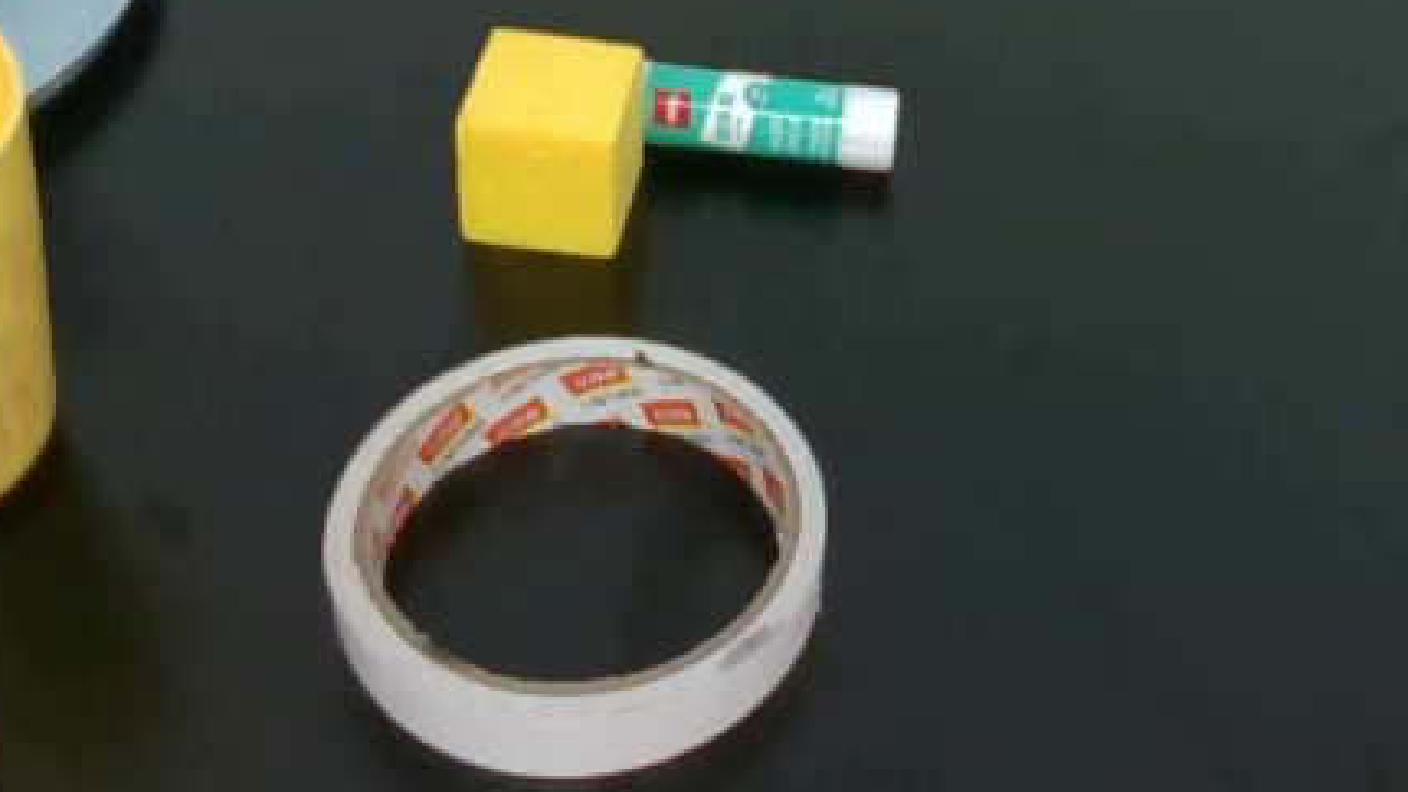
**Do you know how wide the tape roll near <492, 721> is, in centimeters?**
approx. 9.0 cm

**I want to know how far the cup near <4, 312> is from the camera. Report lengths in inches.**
approx. 14.6 in

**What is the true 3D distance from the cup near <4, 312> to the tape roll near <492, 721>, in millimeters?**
approx. 120 mm

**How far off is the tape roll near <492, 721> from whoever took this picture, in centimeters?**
approx. 35.1 cm

